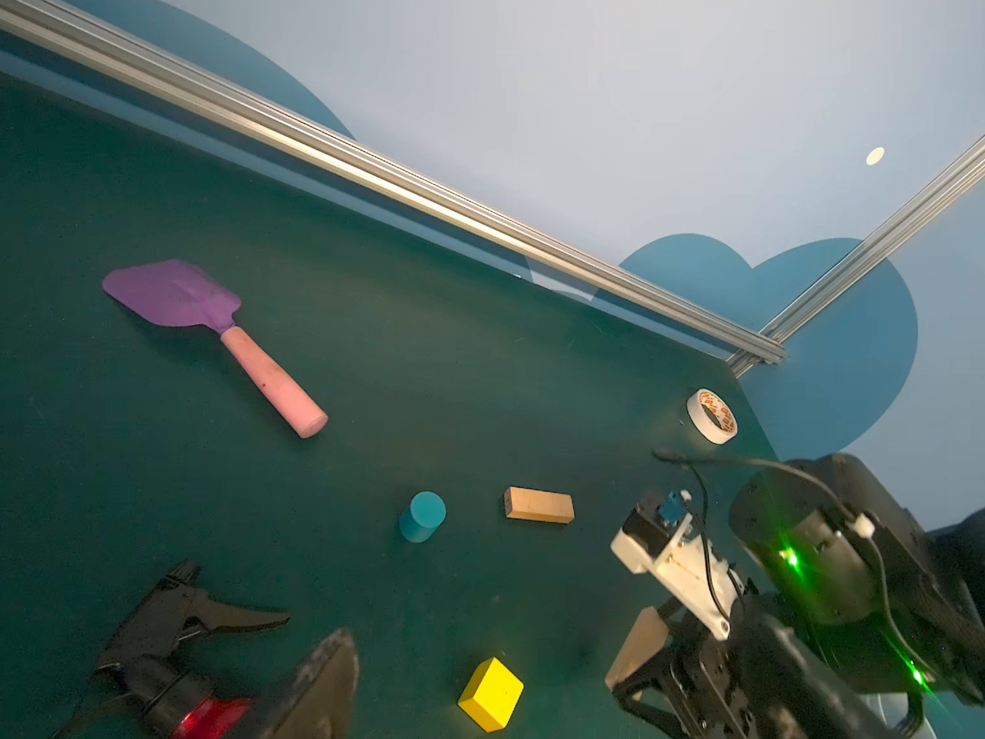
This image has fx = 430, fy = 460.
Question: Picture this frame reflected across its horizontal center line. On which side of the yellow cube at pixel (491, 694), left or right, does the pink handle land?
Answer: left

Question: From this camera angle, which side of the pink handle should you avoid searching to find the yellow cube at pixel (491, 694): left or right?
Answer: left

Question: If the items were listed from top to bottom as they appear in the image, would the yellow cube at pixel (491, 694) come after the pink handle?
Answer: yes

